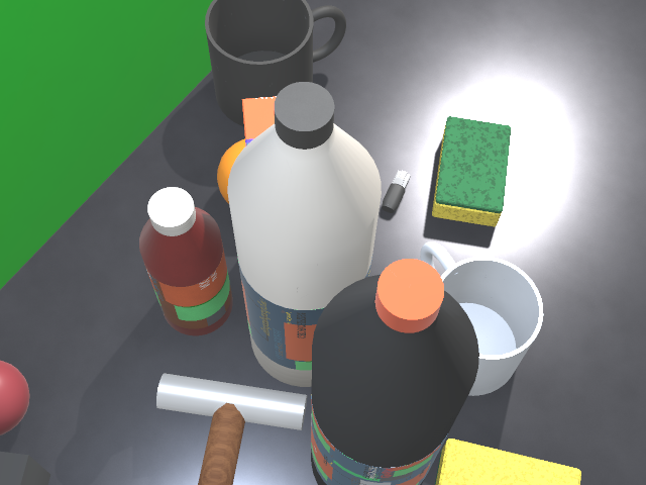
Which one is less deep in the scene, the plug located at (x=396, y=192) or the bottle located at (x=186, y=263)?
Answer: the bottle
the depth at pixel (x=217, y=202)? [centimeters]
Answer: approx. 77.7 cm
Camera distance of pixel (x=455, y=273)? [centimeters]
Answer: approx. 67.0 cm
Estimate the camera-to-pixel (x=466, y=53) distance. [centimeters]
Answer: approx. 85.4 cm
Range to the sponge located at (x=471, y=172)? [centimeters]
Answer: approx. 75.9 cm
